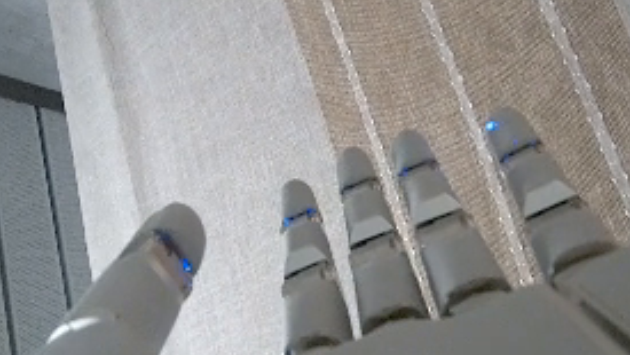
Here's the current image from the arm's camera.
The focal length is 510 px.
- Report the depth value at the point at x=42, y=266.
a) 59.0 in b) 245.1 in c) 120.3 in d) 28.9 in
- a)
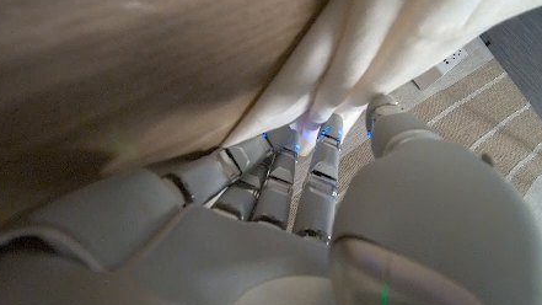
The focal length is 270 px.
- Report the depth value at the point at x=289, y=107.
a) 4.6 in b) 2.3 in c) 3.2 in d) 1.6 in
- a)
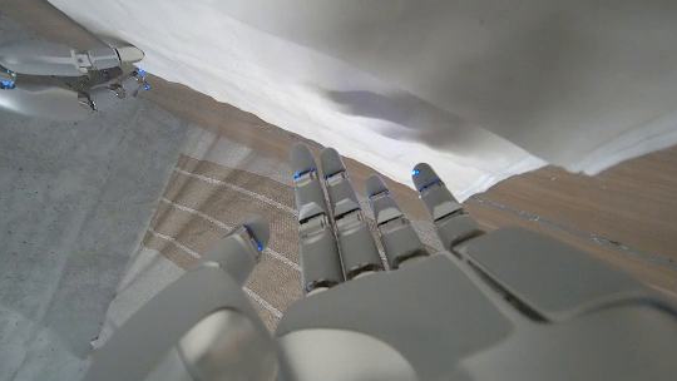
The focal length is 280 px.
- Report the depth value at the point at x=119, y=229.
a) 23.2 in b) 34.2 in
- b)
